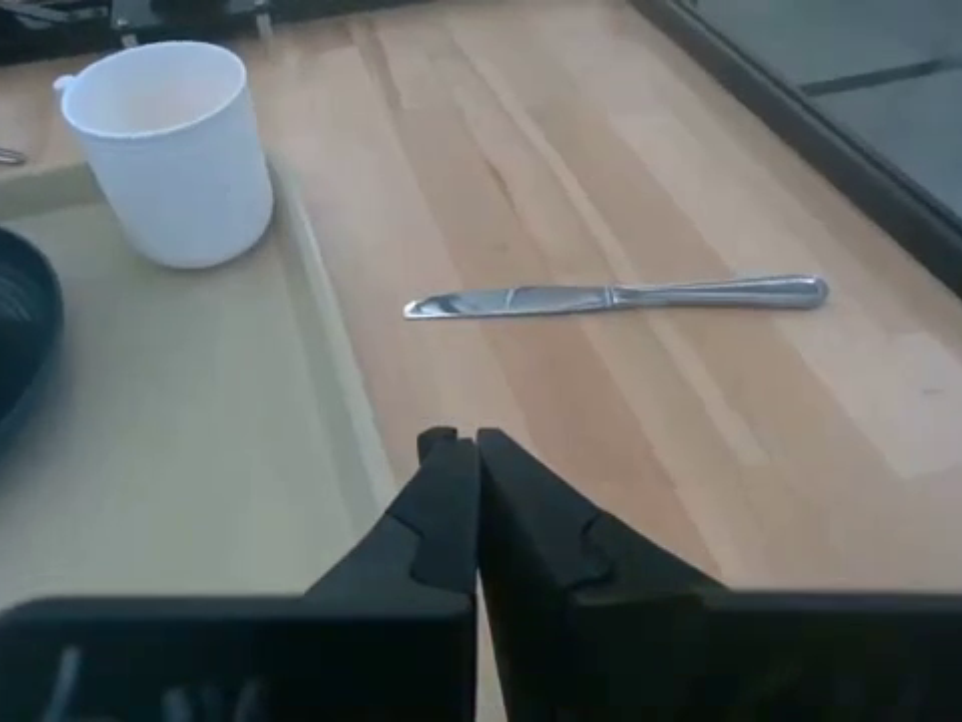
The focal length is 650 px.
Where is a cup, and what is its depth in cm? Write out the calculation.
Pixel: (157, 103)
Edge pixels: (134, 49), (229, 257)
Span in pixels = √((229 - 134)² + (257 - 49)²) = 229 px
True span ≈ 11.4 cm
Depth = focal length × true span / span in pixels = 650 × 11.4 / 229 = 32.4 cm
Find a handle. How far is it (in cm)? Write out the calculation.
Pixel: (770, 291)
Edge pixels: (614, 291), (828, 291)
Span in pixels = 828 - 614 = 214 px
True span ≈ 11.0 cm
Depth = focal length × true span / span in pixels = 650 × 11.0 / 214 = 33.4 cm
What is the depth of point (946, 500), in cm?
26.1
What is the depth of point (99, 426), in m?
0.296
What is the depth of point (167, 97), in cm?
33.8
